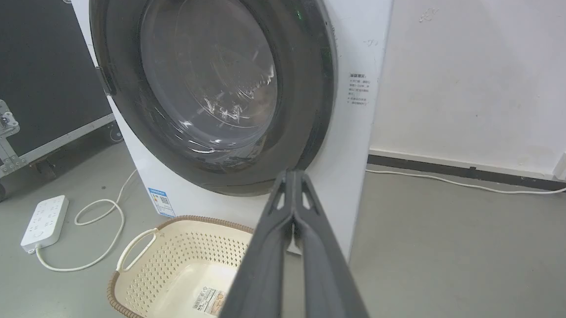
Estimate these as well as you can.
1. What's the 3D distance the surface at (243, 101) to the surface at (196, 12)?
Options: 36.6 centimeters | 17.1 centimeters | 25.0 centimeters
17.1 centimeters
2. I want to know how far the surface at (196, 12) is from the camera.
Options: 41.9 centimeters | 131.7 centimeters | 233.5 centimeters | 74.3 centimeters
41.9 centimeters
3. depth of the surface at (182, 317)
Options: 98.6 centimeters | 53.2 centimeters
53.2 centimeters
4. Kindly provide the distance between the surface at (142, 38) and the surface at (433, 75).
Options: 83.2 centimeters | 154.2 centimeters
83.2 centimeters
